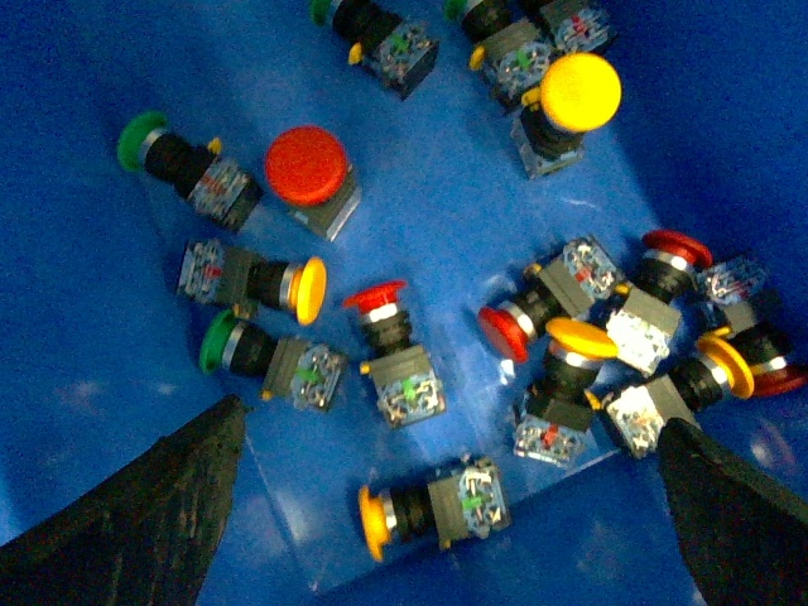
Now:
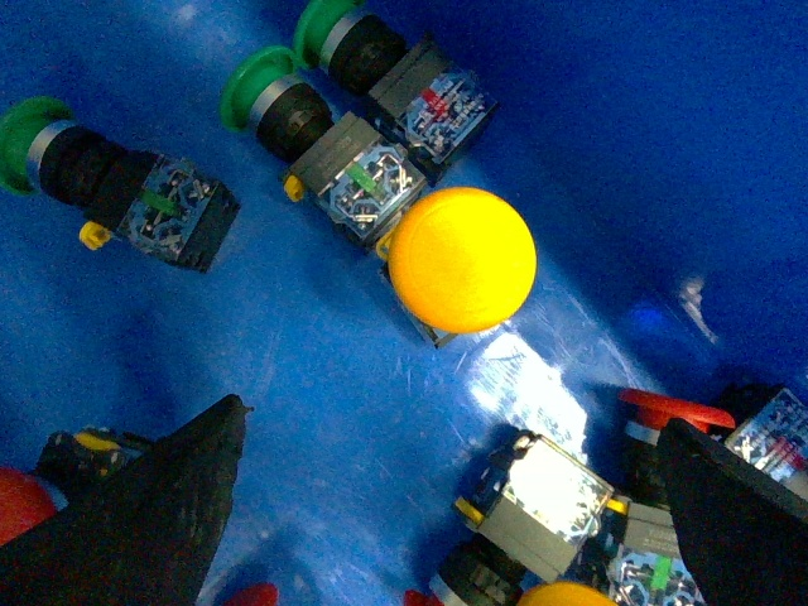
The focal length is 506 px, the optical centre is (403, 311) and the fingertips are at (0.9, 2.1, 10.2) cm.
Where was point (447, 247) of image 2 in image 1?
[571, 82]
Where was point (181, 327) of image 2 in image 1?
[377, 128]
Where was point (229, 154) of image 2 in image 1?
[437, 33]
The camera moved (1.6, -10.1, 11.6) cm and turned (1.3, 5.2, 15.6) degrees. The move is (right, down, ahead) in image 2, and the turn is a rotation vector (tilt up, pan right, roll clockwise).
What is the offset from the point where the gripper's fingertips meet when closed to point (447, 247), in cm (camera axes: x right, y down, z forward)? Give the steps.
Match in image 1: (571, 82)
Lens distortion: small
Corrected for the turn = (571, 82) rotated by (-1.3, -5.2, -15.6) degrees = (457, 71)
Shift in y = 71 - 247 = -176 px
Pixels from centre = 71 - 311 = -240 px
Depth = (focal length * move down - pixels from centre * move ahead) / shift = (506 * (-10.1) - (-240) * 11.6) / (-176) = (-5110.6 - (-2784)) / (-176) = -2326.6 / (-176) = 13.2 cm
Right of the camera = (x - centre x) * depth / focal length = (447 - 403) * 13.2 / 506 = 1.1 cm
Down from the camera = (y - centre y) * depth / focal length = (247 - 311) * 13.2 / 506 = -1.7 cm
Offset = (right, down, depth) - fingertips = (1.1, -1.7, 13.2) - (0.9, 2.1, 10.2) = (0.2, -3.8, 3.0) cm
Between the fingers? no
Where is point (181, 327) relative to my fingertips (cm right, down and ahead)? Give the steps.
Match in image 1: (377, 128)
Lens distortion: small
Corrected for the turn = (377, 128) rotated by (-1.3, -5.2, -15.6) degrees = (284, 158)
Shift in y = 158 - 327 = -169 px
Pixels from centre = 158 - 311 = -153 px
Depth = (focal length * move down - pixels from centre * move ahead) / shift = (506 * (-10.1) - (-153) * 11.6) / (-169) = (-5110.6 - (-1774.8)) / (-169) = -3335.8 / (-169) = 19.7 cm
Right of the camera = (x - centre x) * depth / focal length = (181 - 403) * 19.7 / 506 = -8.6 cm
Down from the camera = (y - centre y) * depth / focal length = (327 - 311) * 19.7 / 506 = 0.6 cm
Offset = (right, down, depth) - fingertips = (-8.6, 0.6, 19.7) - (0.9, 2.1, 10.2) = (-9.5, -1.5, 9.5) cm
Between the fingers? no
